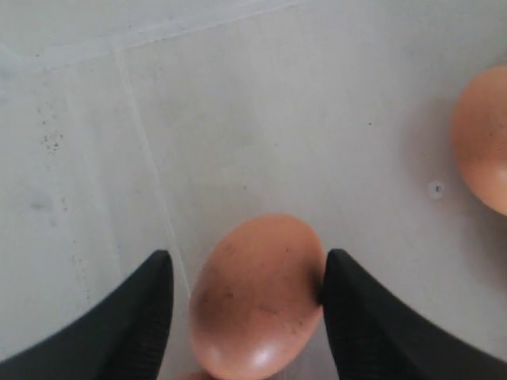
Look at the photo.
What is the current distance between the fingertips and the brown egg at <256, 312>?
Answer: Approximately 0.5 inches
